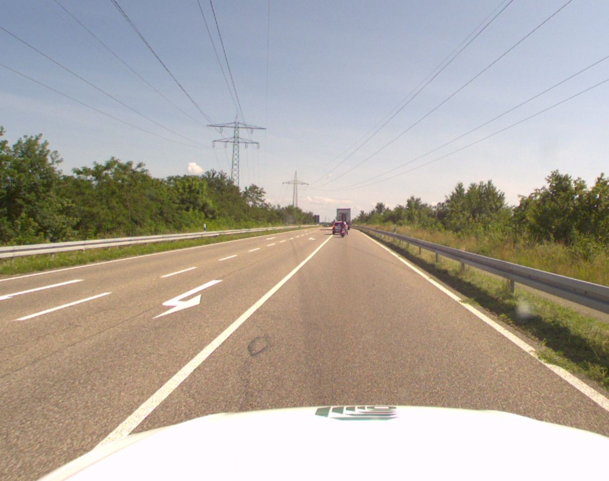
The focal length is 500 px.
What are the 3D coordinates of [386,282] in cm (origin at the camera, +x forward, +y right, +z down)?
(1221, 207, 103)

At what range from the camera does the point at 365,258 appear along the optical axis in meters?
20.4

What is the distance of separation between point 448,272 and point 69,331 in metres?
9.72

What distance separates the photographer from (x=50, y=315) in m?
8.48

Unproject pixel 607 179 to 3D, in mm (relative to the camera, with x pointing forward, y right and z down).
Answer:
(21282, 13812, -2717)

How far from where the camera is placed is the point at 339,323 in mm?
7318

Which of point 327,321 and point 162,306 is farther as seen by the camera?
point 162,306

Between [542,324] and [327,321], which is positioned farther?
[327,321]

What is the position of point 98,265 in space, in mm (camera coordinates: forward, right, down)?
(18012, -7040, 820)

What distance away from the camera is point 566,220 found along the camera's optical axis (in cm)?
2127

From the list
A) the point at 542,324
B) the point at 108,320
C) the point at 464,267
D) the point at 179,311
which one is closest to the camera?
the point at 542,324

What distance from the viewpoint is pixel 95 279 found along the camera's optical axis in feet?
44.8

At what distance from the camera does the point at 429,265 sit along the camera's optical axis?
16.1 m

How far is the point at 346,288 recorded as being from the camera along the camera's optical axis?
1112cm

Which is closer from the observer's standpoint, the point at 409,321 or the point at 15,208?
the point at 409,321

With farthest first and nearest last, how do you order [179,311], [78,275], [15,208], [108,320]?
[15,208] → [78,275] → [179,311] → [108,320]

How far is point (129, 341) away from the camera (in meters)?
6.66

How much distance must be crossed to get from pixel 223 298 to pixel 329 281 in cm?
350

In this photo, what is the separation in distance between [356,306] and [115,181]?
30949 mm

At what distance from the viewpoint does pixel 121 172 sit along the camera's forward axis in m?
37.8

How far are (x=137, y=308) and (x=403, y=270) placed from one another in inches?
334

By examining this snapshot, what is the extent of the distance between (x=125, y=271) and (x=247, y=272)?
12.5 ft

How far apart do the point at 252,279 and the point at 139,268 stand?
17.2 feet
